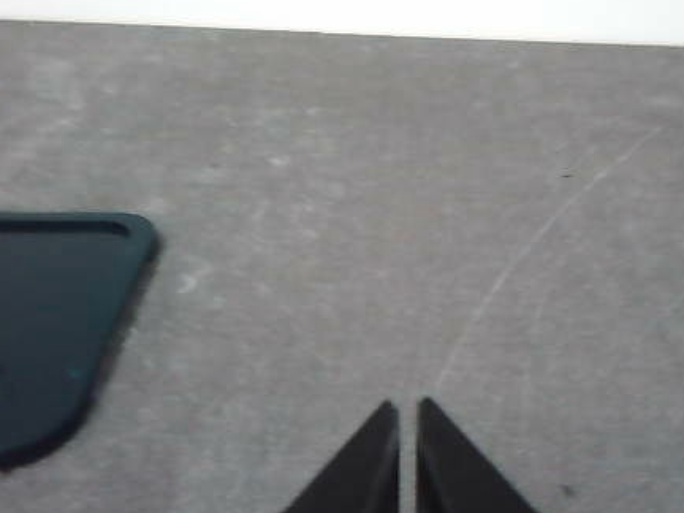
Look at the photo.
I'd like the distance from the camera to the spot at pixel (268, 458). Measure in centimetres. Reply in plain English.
The spot at pixel (268, 458) appears at a camera distance of 26.4 centimetres.
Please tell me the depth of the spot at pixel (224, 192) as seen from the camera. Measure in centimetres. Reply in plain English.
Looking through the camera, the spot at pixel (224, 192) is about 42.7 centimetres away.
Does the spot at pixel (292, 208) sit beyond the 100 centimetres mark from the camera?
nope
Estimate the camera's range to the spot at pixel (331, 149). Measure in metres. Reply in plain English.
From where the picture was taken, the spot at pixel (331, 149) is about 0.480 metres away.
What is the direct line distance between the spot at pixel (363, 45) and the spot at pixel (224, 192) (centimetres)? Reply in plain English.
The straight-line distance between the spot at pixel (363, 45) and the spot at pixel (224, 192) is 29.8 centimetres.
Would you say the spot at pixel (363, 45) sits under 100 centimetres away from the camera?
yep
